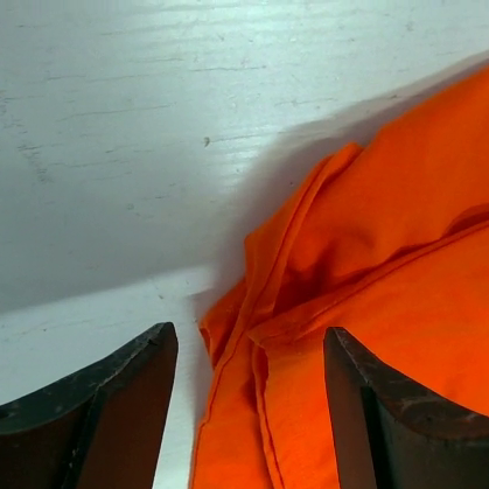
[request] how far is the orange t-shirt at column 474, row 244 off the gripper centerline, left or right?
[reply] right: 9.8 cm
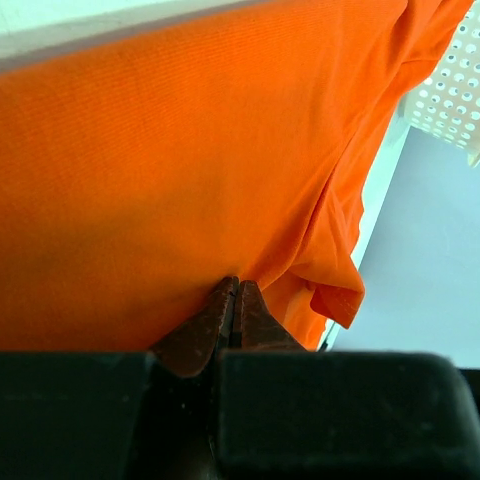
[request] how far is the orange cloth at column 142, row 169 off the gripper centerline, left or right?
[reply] left: 1.7 cm
